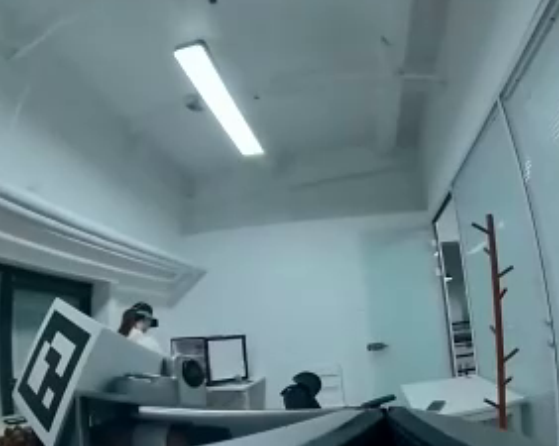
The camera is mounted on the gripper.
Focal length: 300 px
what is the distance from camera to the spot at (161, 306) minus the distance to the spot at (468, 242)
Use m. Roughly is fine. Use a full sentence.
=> Depth-wise, the spot at (161, 306) exceeds the spot at (468, 242) by 2.0m.
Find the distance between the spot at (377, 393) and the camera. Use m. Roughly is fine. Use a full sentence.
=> The camera sees the spot at (377, 393) at a depth of 3.0m.
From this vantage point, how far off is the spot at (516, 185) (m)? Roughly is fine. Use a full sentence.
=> In this image, the depth of the spot at (516, 185) is roughly 1.2m.
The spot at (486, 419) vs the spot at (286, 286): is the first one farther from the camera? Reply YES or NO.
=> NO
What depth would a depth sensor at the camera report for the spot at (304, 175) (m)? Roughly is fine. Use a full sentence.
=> The camera sees the spot at (304, 175) at a depth of 4.2m.
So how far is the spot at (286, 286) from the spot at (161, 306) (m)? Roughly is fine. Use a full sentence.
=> Going straight from the spot at (286, 286) to the spot at (161, 306) covers 1.7m.
